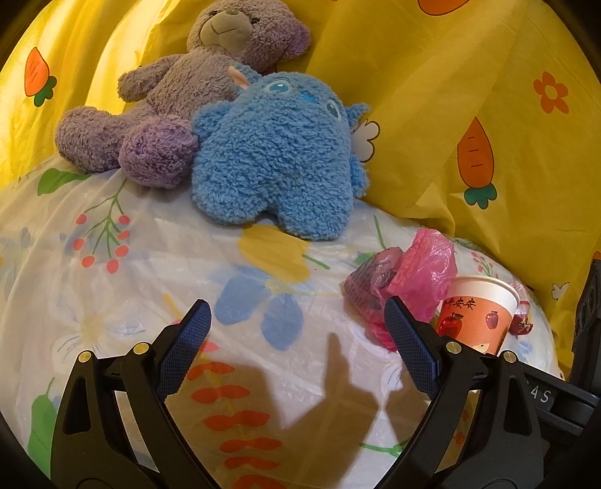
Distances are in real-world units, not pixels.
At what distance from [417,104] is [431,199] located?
4.95 inches

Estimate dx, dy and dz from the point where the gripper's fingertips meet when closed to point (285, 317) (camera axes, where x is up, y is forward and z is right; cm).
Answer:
(-2.1, 2.7, -0.8)

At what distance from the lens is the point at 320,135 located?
197 millimetres

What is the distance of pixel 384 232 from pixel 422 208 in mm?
63

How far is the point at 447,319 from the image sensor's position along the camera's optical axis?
0.435 feet

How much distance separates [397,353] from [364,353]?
0.109ft

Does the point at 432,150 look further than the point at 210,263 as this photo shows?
Yes

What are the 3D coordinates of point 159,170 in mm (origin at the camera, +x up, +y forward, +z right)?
(60, 169, -122)

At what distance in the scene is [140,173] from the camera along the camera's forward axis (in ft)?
0.555

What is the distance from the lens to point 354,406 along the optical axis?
11.8cm

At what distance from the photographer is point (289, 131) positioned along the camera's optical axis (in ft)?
0.623

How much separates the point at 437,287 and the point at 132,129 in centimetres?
28.9

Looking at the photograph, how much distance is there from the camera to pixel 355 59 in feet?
0.749

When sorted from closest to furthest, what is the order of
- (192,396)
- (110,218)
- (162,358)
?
(162,358), (192,396), (110,218)

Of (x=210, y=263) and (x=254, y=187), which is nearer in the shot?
(x=210, y=263)

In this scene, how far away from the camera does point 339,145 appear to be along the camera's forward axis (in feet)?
0.698

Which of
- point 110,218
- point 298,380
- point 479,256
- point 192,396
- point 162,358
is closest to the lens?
point 162,358

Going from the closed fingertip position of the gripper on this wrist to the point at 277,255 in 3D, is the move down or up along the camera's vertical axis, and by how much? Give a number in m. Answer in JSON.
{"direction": "up", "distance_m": 0.021}

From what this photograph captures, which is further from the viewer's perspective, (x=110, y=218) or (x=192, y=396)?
(x=110, y=218)

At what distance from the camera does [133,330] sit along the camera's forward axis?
10.9 cm

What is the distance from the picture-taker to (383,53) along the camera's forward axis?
0.213 meters

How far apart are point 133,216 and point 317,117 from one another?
7.78 inches

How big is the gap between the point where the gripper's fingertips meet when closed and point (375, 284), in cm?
5.6

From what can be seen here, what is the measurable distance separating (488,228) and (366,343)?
1.120 feet

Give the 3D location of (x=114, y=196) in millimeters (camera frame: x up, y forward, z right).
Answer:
(43, 171, -182)

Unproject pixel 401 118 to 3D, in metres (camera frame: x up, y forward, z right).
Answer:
(0.135, 0.211, 0.116)

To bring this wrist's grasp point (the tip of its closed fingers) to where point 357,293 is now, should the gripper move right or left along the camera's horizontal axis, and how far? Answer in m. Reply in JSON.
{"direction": "right", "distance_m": 0.047}
